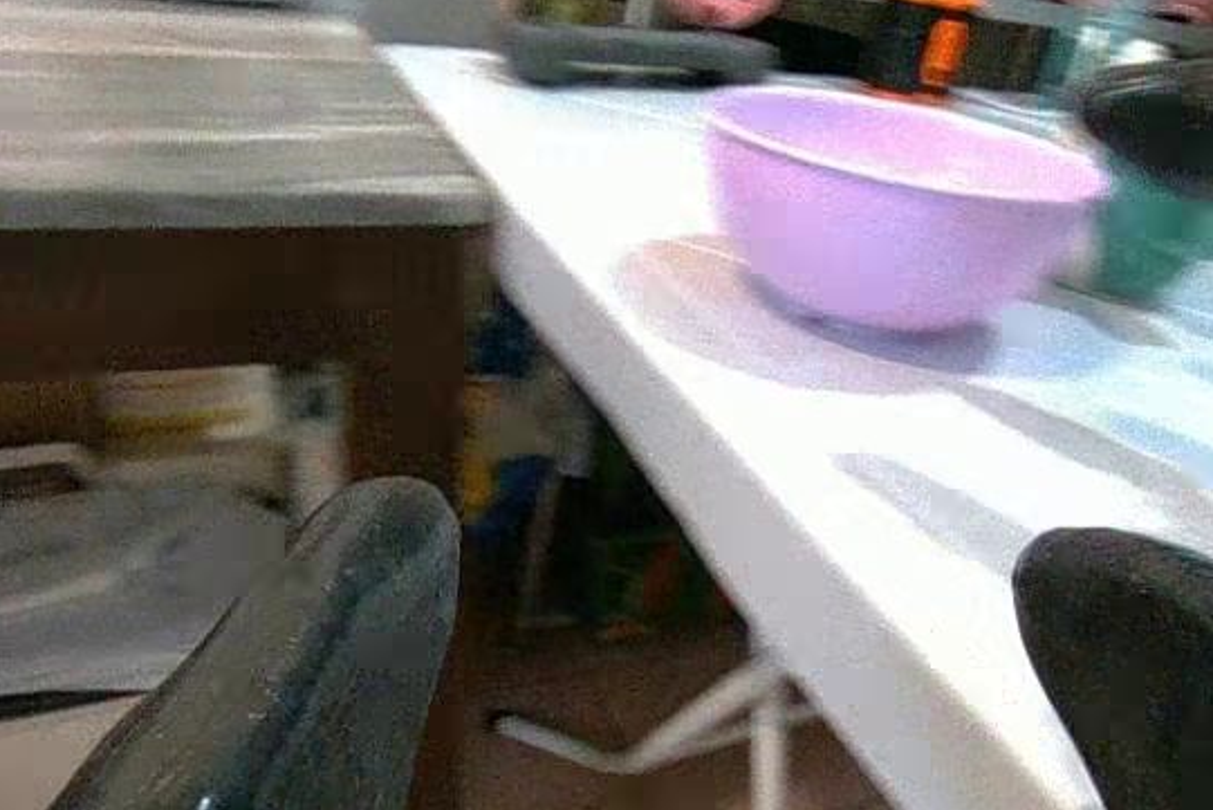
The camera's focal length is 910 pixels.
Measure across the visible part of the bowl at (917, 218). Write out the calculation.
Real size ~ 12.2 cm
Endpoints: (711, 179), (1070, 247)
Size in pixels = sqrt((1070 - 711)**2 + (247 - 179)**2) = 365 px
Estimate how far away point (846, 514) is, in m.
0.235
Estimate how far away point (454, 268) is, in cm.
43.6
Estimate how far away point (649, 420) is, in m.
0.309
